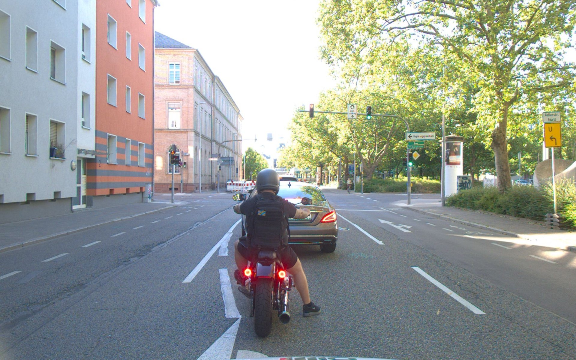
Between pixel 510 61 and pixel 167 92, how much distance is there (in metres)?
36.8

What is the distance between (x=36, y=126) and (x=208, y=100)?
42277 mm

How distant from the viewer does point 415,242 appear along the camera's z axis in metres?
12.0

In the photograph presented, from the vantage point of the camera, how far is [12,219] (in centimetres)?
1526

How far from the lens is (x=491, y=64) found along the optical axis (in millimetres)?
18427

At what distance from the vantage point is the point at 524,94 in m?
23.5

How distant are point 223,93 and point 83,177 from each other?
4896cm

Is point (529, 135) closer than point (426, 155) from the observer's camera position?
Yes

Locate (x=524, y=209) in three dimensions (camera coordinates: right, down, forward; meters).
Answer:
(8.37, 1.11, 17.48)

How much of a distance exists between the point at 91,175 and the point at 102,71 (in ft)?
15.3

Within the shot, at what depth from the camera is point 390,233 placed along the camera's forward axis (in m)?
13.8

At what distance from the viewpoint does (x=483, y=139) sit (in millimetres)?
26382

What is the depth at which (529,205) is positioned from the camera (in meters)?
17.3

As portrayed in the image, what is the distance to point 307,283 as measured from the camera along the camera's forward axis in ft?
17.7

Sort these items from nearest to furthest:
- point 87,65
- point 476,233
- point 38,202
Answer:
point 476,233
point 38,202
point 87,65

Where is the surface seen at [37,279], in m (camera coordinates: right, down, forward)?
(-4.03, 1.55, 7.67)

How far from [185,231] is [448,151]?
22.6 metres

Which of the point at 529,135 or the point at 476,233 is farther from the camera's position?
the point at 529,135

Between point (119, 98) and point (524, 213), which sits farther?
point (119, 98)

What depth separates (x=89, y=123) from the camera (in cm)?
2126

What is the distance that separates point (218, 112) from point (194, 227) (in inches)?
1976

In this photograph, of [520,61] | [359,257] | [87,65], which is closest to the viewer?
[359,257]

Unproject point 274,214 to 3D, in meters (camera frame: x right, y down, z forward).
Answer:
(-0.18, 0.36, 4.82)
